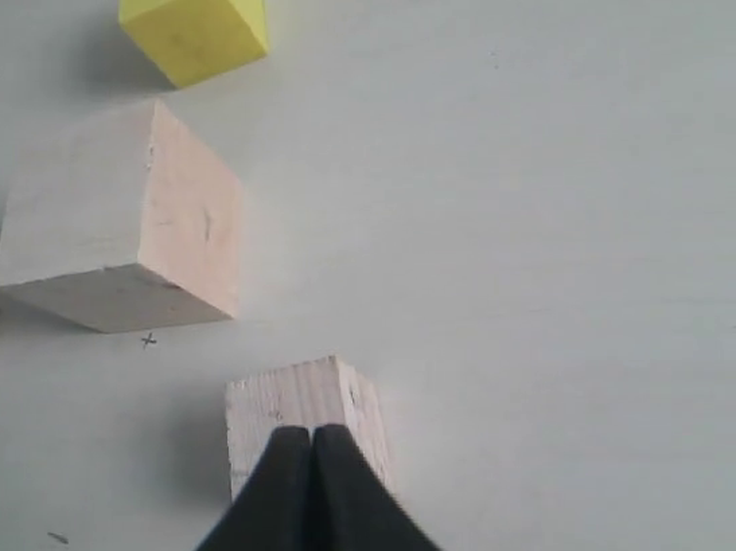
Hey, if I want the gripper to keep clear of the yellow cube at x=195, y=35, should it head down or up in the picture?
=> down
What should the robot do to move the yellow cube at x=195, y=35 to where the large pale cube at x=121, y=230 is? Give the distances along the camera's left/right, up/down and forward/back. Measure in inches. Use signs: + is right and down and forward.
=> (-0.6, 4.6, -3.7)
